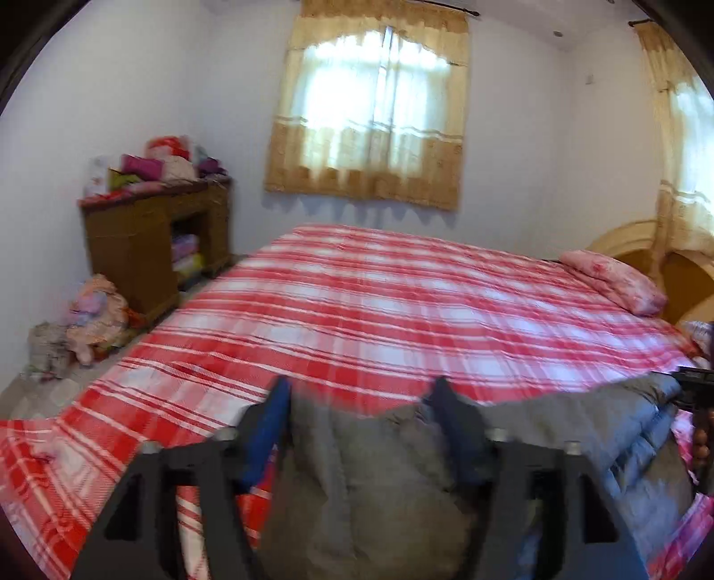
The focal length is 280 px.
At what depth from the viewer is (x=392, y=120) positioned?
5.594 feet

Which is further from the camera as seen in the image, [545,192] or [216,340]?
[545,192]

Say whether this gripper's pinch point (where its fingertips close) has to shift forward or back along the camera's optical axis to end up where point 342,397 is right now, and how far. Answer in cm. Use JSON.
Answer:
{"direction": "forward", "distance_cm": 18.2}

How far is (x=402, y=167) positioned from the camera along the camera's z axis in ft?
6.16

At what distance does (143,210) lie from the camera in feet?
3.46

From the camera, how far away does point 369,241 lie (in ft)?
3.43

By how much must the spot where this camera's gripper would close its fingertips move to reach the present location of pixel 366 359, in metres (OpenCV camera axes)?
(0.010, 0.039, 0.252)

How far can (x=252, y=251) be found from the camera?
88.49 inches

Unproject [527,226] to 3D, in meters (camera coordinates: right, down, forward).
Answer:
(1.453, -0.694, 1.990)

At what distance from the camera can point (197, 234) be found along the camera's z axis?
1.79m

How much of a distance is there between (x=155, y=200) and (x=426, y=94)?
2.02 m

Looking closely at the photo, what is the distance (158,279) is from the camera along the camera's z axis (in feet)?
4.23

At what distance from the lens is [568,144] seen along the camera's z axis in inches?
63.04

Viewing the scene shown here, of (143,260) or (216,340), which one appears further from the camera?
(143,260)

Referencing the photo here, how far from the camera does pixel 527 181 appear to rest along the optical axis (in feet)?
6.00

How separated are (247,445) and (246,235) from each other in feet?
7.93

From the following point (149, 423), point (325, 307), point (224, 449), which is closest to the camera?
point (224, 449)

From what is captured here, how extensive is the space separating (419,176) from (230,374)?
2.02 meters

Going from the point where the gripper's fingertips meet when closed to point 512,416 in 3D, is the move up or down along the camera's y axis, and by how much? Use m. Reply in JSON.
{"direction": "down", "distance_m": 0.096}

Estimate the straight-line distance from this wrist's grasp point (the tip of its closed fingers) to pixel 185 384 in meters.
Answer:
0.27

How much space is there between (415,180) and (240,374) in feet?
6.54

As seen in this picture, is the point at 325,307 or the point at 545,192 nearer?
the point at 325,307

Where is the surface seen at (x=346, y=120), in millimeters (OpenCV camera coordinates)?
(-103, -1408, 1730)

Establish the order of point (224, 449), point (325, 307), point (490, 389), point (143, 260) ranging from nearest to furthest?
point (224, 449)
point (490, 389)
point (325, 307)
point (143, 260)

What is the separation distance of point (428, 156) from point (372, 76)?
2.624ft

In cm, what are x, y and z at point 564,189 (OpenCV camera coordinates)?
(181.0, -103.6, 176.2)

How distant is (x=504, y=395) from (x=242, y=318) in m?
0.43
